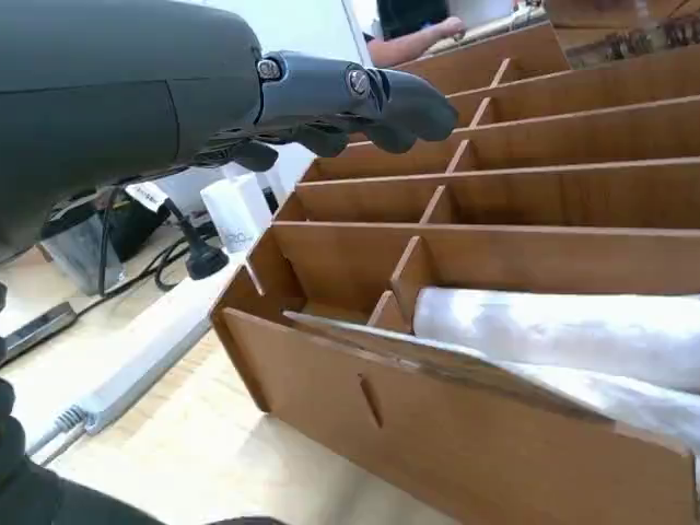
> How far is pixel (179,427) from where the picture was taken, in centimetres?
Approx. 27.3 centimetres.
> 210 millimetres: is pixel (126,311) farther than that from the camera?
Yes.
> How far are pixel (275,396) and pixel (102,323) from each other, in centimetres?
Approx. 32.8 centimetres.
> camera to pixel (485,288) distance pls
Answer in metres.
Approx. 0.177 metres.
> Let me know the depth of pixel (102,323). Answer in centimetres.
Approx. 48.1 centimetres.
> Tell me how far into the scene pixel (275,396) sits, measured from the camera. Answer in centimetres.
Approx. 23.9 centimetres.
